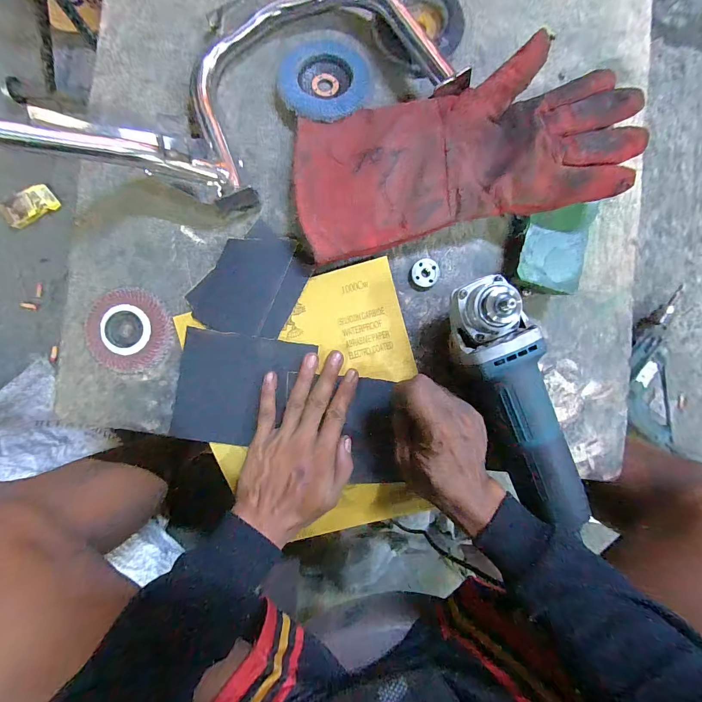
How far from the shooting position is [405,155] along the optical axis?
317 mm

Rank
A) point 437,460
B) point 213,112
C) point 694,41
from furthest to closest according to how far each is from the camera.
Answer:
point 694,41, point 213,112, point 437,460

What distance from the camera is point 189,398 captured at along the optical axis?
1.159ft

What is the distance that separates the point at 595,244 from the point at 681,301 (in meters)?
0.718

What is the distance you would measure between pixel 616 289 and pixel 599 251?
4.6 centimetres

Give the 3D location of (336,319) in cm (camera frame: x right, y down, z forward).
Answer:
(-1.5, -3.3, 35.7)

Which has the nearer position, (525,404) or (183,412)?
(525,404)

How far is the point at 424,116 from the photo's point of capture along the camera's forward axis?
31.4cm

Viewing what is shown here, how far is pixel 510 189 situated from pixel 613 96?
132 millimetres

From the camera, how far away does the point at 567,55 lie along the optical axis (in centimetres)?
37.9

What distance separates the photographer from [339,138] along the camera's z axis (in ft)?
1.106

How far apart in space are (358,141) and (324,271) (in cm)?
12.9

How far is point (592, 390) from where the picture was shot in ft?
1.201

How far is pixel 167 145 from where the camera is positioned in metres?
0.311

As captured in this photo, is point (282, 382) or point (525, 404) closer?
point (525, 404)

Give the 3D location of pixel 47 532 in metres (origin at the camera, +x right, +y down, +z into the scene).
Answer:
(-0.269, 0.161, 0.299)

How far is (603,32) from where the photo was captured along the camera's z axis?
0.385m

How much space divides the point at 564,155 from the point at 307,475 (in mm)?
382

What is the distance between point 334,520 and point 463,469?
168mm

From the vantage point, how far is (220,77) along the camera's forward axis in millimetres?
361

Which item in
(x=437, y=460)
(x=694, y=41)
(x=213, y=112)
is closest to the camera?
(x=437, y=460)

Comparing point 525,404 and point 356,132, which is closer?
point 525,404

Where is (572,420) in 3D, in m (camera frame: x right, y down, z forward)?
(0.241, 0.076, 0.366)
